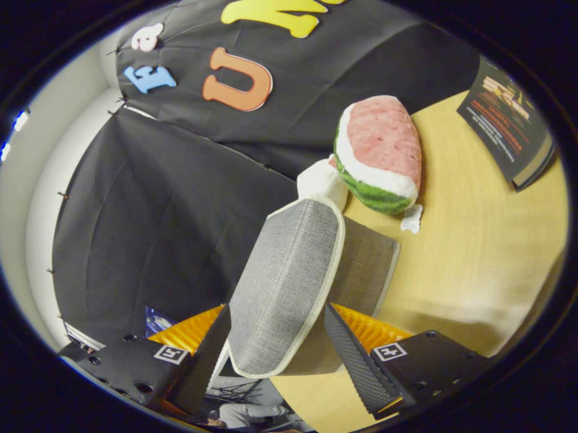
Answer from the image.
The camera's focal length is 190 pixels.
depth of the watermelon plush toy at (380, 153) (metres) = 0.256
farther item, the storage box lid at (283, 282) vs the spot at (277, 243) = spot at (277, 243)
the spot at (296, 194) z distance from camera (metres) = 1.034
